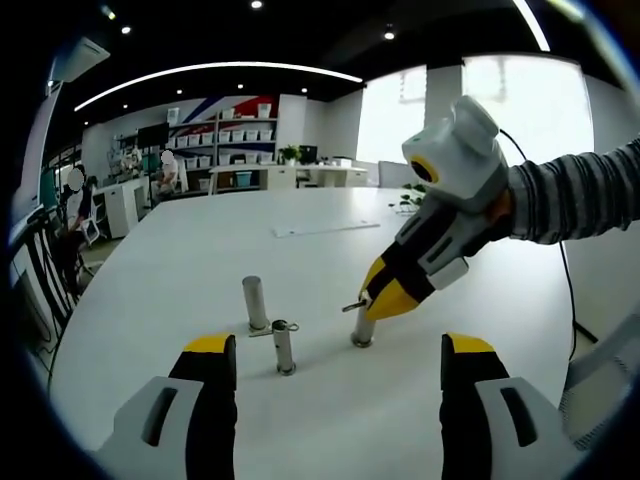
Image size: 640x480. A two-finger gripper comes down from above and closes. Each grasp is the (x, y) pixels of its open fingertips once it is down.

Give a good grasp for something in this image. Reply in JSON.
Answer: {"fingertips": [[235, 306], [274, 301]]}

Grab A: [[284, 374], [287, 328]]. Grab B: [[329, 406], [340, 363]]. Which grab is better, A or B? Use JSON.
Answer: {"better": "A", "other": "misses"}

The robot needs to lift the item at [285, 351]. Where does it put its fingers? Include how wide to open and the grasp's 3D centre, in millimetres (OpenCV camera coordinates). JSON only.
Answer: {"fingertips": [[274, 367], [292, 333]], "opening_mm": 41, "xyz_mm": [-41, 87, 159]}

